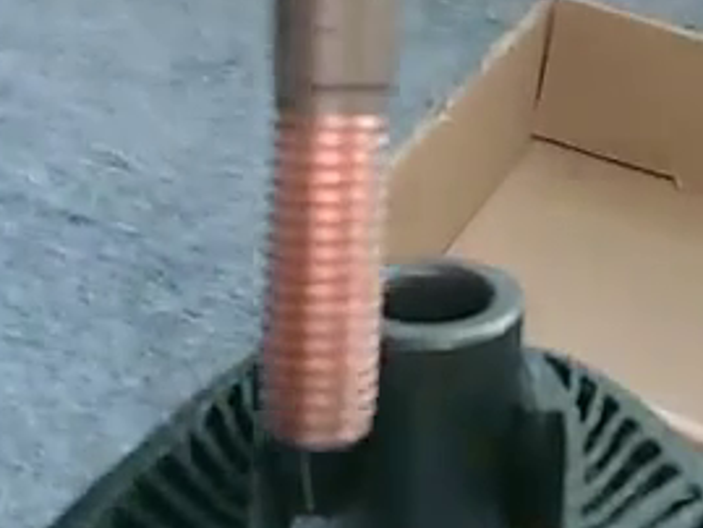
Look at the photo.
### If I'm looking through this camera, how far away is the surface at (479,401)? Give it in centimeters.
About 11.4 centimeters.

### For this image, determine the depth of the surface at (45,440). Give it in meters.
I'd say 0.278 meters.

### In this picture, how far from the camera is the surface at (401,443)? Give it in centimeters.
11.5 centimeters.

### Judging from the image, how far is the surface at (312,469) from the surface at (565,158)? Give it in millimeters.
That's roughly 267 millimeters.

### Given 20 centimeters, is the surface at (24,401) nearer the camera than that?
no

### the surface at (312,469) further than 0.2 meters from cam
no

